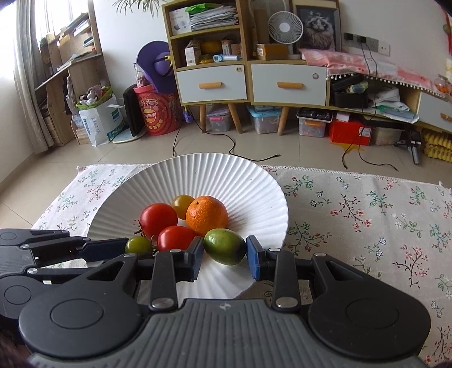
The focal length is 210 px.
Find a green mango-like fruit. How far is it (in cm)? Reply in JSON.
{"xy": [225, 246], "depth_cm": 13.7}
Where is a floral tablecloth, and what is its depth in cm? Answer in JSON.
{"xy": [367, 203], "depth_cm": 22.2}
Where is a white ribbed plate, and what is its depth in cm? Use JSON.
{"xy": [254, 186], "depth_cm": 22.1}
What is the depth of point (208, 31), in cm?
76.5
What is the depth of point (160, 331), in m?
0.04
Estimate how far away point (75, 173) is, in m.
1.11
